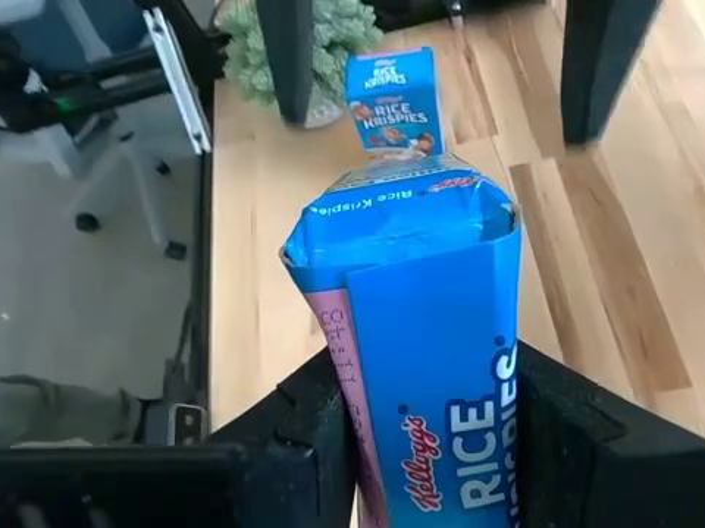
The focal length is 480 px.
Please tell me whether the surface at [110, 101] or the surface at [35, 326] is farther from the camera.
surface at [35, 326]
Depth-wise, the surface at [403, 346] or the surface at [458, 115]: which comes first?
surface at [403, 346]
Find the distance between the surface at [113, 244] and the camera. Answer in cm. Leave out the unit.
177.0
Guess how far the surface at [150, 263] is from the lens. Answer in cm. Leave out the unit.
169.2
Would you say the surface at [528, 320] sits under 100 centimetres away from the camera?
Yep.
